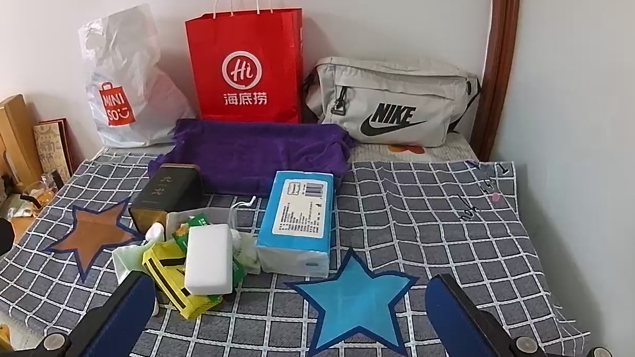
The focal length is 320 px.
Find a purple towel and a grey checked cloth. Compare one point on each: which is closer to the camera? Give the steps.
Purple towel: at (239, 158), depth ≈ 64.0 cm
Grey checked cloth: at (420, 219), depth ≈ 48.1 cm
Comparison: 48.1 < 64.0
Closer to the camera: grey checked cloth
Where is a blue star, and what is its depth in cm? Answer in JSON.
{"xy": [357, 301], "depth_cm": 37.0}
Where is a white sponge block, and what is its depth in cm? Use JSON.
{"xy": [207, 247], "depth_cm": 35.9}
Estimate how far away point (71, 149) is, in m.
0.94
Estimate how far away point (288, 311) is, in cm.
36.4
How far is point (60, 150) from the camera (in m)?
0.88
